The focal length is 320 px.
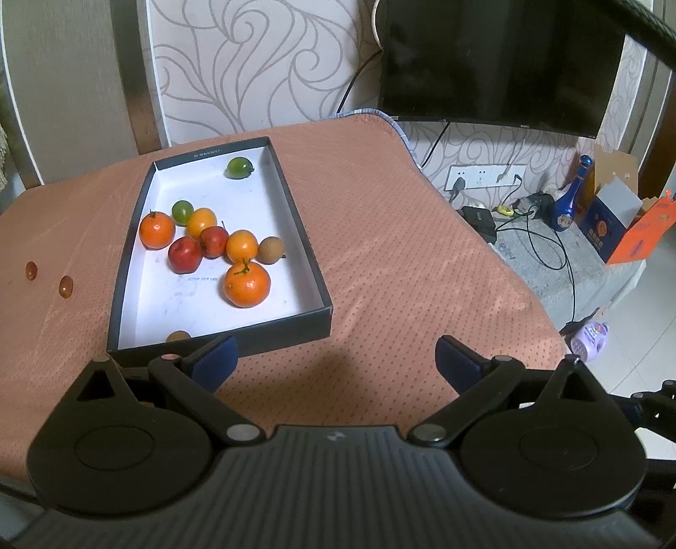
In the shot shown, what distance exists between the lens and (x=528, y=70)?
580 mm

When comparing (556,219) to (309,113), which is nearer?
(309,113)

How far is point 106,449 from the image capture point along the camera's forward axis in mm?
45

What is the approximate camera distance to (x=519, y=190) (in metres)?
1.004

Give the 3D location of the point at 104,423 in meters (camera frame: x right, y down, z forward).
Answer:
(-0.055, 0.037, 0.052)

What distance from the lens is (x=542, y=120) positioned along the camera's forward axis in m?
0.710

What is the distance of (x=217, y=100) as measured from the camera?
557 mm

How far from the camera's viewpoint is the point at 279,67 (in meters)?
0.546

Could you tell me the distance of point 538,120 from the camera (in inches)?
27.89

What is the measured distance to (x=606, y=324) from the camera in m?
1.185

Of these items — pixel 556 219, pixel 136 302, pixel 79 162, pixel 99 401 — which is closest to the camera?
pixel 99 401

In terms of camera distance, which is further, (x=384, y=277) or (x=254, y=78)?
(x=254, y=78)

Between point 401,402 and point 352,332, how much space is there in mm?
70

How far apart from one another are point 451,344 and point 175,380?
0.101 metres

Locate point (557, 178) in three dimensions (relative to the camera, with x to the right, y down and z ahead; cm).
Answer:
(90.9, -36.2, 104.0)

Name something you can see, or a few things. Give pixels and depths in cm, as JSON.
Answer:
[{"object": "brown longan", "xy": [271, 249], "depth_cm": 28.5}, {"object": "shallow black box", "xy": [257, 338], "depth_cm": 21.5}, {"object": "large stemmed mandarin", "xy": [246, 285], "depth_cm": 24.1}]

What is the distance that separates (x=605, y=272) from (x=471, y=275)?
100.4cm

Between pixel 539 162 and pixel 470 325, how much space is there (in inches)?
40.37
